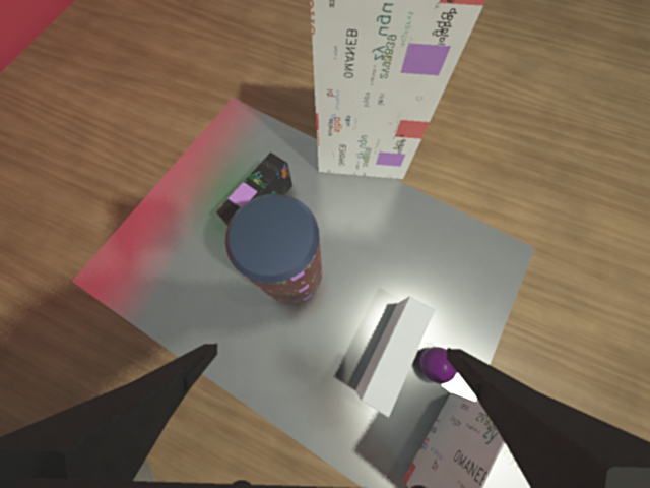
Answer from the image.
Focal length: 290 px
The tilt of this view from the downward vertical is 18 deg.
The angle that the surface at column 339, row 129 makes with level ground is 90 deg.
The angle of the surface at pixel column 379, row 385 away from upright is 90 deg.
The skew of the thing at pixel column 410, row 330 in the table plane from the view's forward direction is 31 deg.
